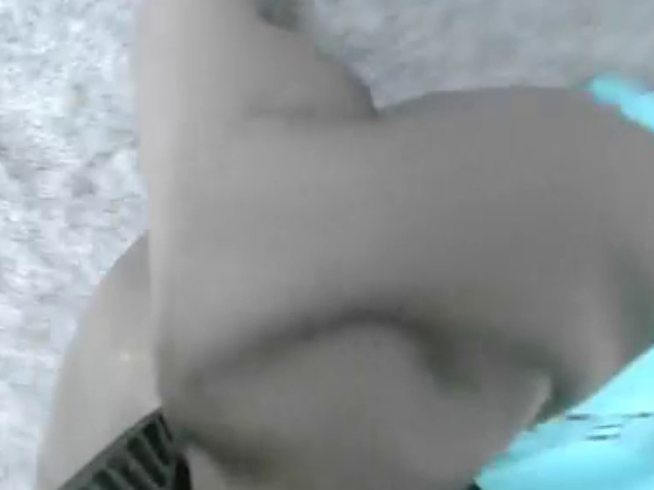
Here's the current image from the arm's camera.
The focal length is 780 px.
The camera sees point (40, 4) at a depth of 216 millimeters.
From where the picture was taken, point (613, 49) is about 227 millimeters away.
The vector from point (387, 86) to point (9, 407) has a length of 149 millimeters.
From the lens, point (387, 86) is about 225 millimeters away.
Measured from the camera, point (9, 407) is 239 millimeters away.
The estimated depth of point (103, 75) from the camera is 221 millimeters.
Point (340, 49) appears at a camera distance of 222 millimeters.
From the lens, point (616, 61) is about 227 millimeters away.
